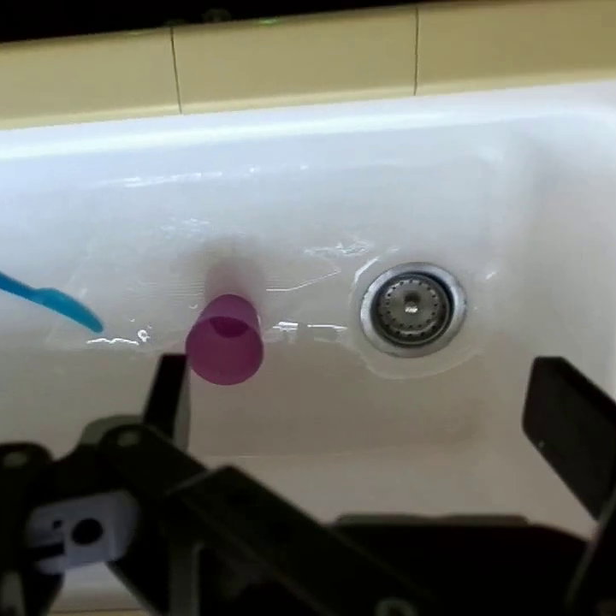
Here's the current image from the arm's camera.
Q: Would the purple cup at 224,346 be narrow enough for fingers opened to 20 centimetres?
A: yes
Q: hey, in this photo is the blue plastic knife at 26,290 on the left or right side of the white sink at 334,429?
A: left
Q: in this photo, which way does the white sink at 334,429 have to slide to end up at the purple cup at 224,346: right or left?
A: left
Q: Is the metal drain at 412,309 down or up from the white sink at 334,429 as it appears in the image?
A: up
